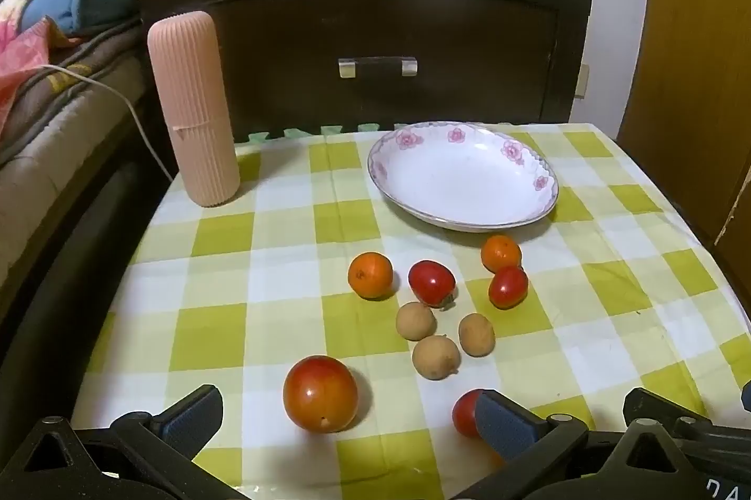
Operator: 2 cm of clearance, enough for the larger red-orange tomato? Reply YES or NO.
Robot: NO
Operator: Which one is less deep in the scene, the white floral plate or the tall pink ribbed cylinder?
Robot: The tall pink ribbed cylinder
